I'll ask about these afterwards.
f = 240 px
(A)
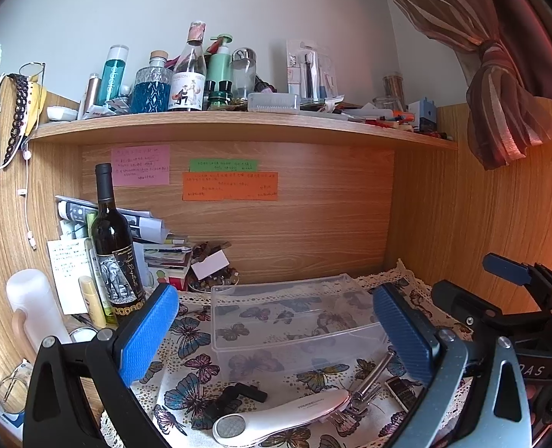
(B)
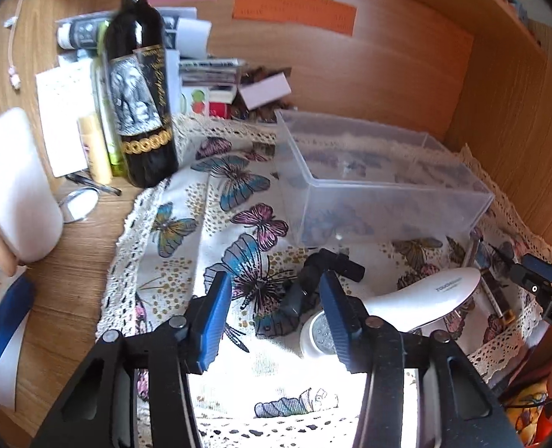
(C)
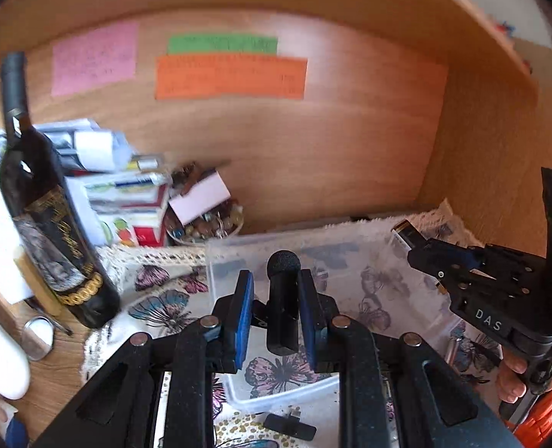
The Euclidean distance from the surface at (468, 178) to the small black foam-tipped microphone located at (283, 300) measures 0.44 m.
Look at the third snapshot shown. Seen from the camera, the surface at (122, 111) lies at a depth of 0.24 m.
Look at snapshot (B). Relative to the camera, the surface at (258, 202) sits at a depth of 0.24 m.
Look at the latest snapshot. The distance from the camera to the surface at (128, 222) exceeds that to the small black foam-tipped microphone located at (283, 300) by 0.11 m.
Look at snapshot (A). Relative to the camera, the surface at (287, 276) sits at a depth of 0.57 m.
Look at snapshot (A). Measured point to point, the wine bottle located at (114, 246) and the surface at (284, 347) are 0.28 m apart.
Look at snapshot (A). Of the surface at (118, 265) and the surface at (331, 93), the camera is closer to the surface at (118, 265).
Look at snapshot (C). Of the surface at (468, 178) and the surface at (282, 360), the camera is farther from the surface at (468, 178).
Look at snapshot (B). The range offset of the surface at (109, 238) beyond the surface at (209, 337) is 0.12 m.
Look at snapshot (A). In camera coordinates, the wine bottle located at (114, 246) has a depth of 0.29 m.
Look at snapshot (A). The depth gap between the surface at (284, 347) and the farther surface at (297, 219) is 0.28 m.
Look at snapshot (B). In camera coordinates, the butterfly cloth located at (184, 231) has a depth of 0.20 m.
